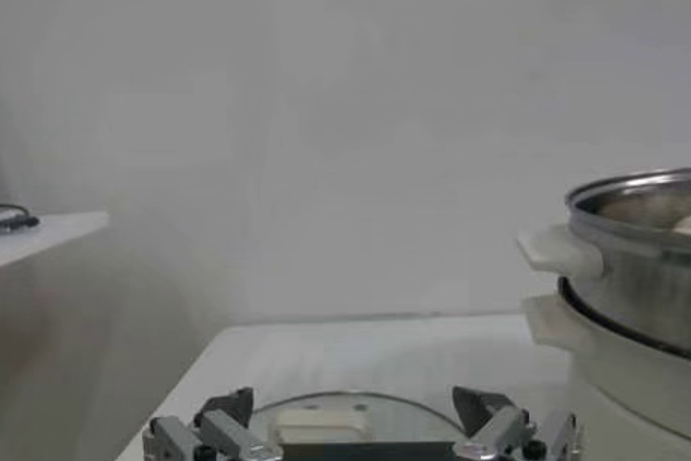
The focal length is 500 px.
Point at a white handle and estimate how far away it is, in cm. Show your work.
Position in the image: (557, 253)
Opposite edges: (522, 251), (599, 251)
Size in pixels = 599 − 522 = 77 px
Real size ≈ 5.1 cm
Distance = focal length × real size ÷ size in pixels = 500 × 5.1 ÷ 77 = 33.1 cm
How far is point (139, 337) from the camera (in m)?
0.836
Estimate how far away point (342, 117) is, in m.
0.681
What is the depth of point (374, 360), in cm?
63.4
